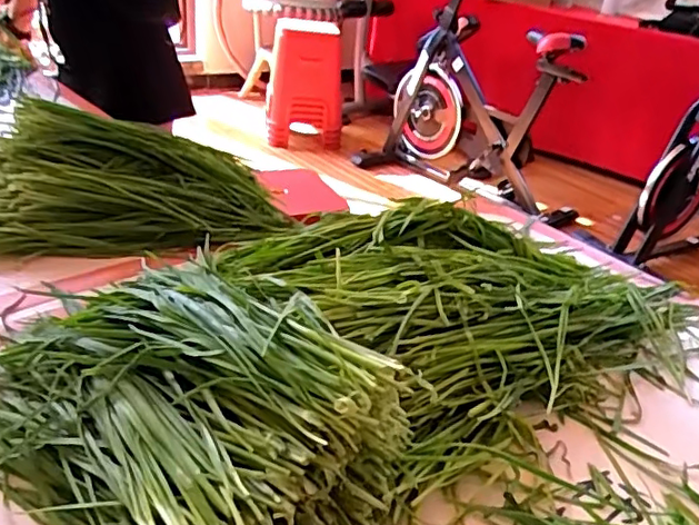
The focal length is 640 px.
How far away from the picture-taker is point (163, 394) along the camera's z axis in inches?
16.16

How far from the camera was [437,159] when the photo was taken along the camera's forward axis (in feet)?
9.543

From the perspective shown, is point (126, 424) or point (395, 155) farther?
point (395, 155)

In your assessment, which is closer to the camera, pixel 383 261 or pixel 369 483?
pixel 369 483

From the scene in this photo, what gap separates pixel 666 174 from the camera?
214.7cm

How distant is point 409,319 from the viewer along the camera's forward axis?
51.2 cm

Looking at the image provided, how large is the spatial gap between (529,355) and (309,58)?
233.9 centimetres

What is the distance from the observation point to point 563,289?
2.081 ft

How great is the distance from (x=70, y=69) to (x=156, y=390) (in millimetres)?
1182

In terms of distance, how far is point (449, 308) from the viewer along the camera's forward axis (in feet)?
1.765

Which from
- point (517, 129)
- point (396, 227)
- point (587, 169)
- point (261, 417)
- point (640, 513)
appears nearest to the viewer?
point (261, 417)

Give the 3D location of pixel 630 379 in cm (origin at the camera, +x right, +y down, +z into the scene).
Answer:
(25.9, 10.8, 57.8)

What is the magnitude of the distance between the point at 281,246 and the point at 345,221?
0.232 feet

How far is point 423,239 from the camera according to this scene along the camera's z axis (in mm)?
651

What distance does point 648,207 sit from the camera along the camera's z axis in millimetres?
2200

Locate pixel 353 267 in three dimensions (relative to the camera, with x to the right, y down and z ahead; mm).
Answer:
(4, 5, 575)

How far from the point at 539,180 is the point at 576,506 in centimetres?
246.0

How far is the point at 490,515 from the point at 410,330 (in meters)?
0.149

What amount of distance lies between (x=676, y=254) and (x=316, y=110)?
1631 mm

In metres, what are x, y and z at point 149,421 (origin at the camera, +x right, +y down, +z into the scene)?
(-0.120, 0.095, 0.393)

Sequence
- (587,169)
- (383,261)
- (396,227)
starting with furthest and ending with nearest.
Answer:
(587,169) → (396,227) → (383,261)

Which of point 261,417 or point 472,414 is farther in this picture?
point 472,414

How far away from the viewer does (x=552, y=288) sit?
0.630m
